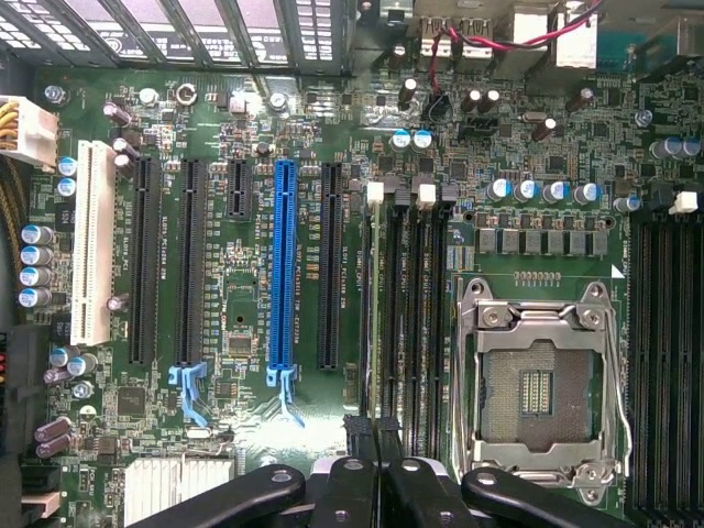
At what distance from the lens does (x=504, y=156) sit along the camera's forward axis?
0.659 ft

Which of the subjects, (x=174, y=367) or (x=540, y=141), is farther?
(x=540, y=141)

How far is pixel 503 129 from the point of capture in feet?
0.661

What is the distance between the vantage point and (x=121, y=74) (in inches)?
7.69

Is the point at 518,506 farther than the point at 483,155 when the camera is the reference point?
No

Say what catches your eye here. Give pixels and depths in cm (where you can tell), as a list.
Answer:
- ram (374, 319)
- CPU socket (538, 380): 19.7 cm

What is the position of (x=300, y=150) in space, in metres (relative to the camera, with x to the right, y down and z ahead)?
(-0.023, -0.054, 0.197)

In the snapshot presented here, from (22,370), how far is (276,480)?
0.148 m

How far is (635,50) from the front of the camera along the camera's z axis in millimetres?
199

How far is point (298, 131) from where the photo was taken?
0.650 feet

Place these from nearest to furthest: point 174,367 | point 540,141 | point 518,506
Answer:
point 518,506 → point 174,367 → point 540,141

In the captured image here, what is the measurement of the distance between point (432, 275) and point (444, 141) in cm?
6.3

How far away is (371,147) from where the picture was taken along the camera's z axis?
0.199m

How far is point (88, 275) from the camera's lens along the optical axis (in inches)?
7.08

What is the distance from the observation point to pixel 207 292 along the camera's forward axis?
0.195 meters

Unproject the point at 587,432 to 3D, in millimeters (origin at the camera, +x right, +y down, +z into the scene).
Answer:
(109, 75, 197)

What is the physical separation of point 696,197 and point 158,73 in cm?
24.5

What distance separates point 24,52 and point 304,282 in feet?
0.508
